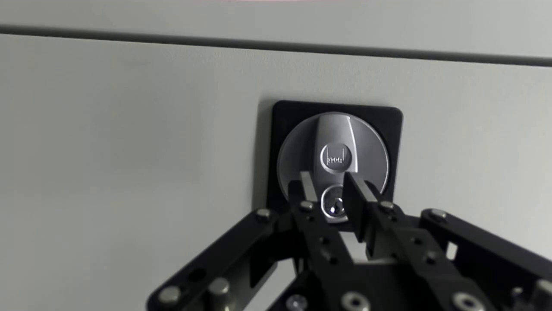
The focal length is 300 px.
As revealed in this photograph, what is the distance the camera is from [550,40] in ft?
0.65

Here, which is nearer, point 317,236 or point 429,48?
point 317,236

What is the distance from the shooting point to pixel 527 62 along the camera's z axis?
0.657 feet

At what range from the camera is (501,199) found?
206 mm

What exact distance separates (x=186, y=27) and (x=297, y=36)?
0.249 ft

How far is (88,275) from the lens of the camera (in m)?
0.21

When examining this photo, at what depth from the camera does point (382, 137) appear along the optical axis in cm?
19.6

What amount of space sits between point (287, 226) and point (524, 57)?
0.20m

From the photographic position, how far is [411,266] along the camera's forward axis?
0.09 meters

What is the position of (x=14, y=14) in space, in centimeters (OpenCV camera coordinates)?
(-17.8, -9.8, 20.5)

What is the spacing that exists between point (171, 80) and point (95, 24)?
2.62 inches

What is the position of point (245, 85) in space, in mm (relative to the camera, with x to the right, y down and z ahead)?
(-18, -47, 199)

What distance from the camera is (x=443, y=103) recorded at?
19.9 centimetres

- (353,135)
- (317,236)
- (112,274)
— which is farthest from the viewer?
(112,274)

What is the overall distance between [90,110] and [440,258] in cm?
21.9

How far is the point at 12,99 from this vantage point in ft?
0.68

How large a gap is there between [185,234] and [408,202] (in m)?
0.16

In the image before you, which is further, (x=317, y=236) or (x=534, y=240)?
(x=534, y=240)

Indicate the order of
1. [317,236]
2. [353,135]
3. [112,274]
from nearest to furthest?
[317,236] < [353,135] < [112,274]

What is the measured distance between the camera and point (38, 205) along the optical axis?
21.1cm

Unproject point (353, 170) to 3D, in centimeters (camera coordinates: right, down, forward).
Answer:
(5.2, 1.0, 18.8)
